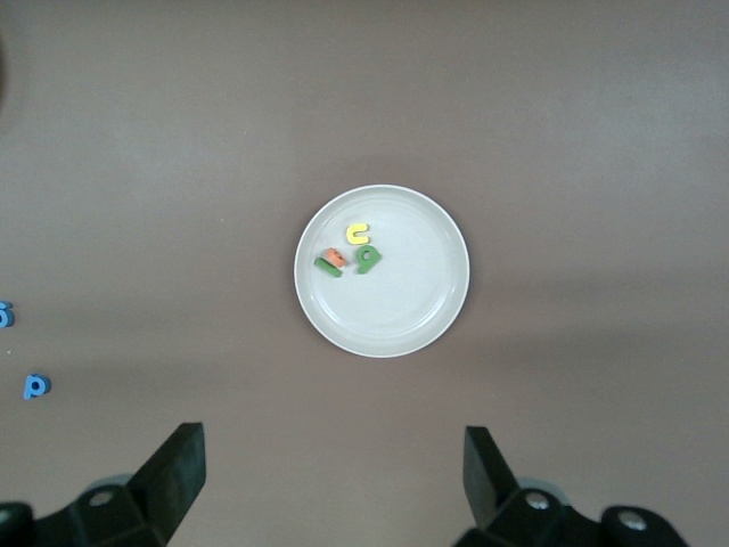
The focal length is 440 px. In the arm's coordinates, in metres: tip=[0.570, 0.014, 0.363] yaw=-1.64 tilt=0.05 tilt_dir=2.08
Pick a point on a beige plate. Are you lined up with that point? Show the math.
Beige plate: at (400, 313)
Spot straight below the gripper: (367, 282)
Offset right in the image ≈ 0.039 m
Offset up in the image ≈ -0.037 m
Image right, in the arm's axes = (cos(yaw), sin(yaw)) = (cos(-1.64), sin(-1.64)) = (-0.069, -0.998)
Image up, in the arm's axes = (-sin(yaw), cos(yaw)) = (0.998, -0.069)
Move = offset right * image right + offset up * image up = 0.039 * (-0.069, -0.998) + (-0.037) * (0.998, -0.069) = (-0.040, -0.036) m
New position = tip + move = (0.570, 0.014) + (-0.040, -0.036) = (0.530, -0.022) m
Length of the move = sqrt((-0.040)^2 + (-0.036)^2) = 0.054 m
Lined up (within 0.02 m)? 0.054 >= 0.02, so no
